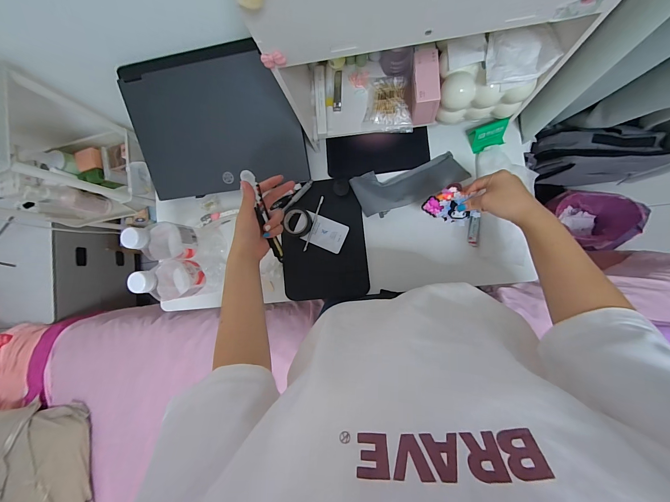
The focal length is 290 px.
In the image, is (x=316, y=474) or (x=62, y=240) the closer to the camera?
(x=316, y=474)

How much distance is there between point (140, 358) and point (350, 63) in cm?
96.5

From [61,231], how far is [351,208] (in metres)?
1.09

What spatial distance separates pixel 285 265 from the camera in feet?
2.03

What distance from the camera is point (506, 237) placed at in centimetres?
54.0

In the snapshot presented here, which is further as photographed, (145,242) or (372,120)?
(372,120)

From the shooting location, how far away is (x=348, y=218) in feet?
1.95

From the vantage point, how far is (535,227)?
0.38 meters

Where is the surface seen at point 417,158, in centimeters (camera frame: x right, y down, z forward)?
(16.7, -18.7, 58.4)

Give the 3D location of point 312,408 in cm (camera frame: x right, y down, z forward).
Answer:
(-1.7, 11.8, 21.6)

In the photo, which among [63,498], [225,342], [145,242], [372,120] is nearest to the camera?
[225,342]

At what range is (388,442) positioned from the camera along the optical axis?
18.0 centimetres

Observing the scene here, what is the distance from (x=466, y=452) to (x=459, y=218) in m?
0.40

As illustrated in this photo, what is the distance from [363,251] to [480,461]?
44.8 cm

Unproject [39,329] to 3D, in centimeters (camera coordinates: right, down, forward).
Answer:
(-96.4, 25.8, 94.4)

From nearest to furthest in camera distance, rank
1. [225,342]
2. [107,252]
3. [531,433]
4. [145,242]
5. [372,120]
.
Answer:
[531,433] < [225,342] < [145,242] < [372,120] < [107,252]

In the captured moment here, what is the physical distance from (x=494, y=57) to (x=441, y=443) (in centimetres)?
47.7

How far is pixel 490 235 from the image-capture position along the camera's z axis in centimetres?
54.7

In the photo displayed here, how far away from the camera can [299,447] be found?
192 mm

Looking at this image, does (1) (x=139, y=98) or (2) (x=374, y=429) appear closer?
(2) (x=374, y=429)

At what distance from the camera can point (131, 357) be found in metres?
0.87

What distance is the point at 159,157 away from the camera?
62.9 centimetres

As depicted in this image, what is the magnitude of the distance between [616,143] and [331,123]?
2.778ft
